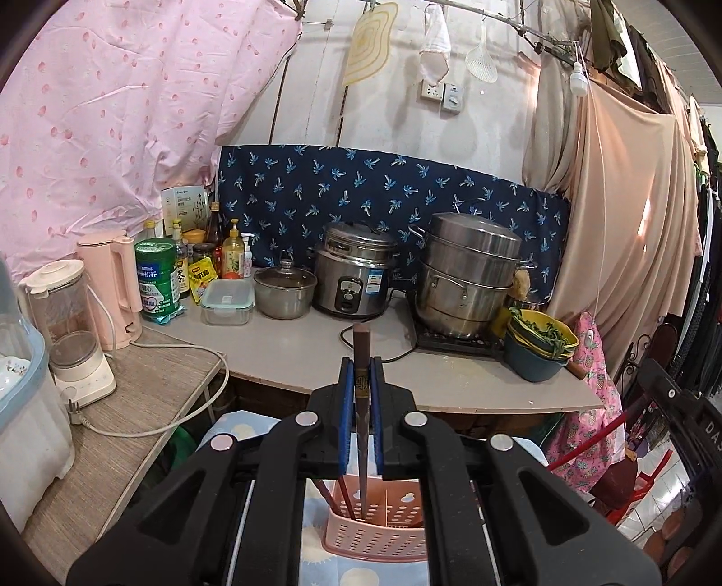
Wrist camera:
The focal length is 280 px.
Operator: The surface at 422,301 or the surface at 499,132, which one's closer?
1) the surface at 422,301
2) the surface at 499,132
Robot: 1
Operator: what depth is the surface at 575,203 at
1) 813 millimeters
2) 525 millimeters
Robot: 1
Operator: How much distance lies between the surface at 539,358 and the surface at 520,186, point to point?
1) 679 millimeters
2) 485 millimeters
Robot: 1
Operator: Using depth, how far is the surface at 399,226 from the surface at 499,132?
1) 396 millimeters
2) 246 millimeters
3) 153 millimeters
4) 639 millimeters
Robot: 4
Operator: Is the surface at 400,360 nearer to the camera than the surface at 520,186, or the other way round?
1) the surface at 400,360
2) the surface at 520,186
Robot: 1
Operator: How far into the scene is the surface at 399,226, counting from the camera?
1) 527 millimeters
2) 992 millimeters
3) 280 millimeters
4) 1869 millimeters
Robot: 2
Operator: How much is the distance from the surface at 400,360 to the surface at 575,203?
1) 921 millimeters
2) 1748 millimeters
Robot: 1
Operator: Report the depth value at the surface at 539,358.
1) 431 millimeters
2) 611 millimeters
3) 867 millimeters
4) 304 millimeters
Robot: 2
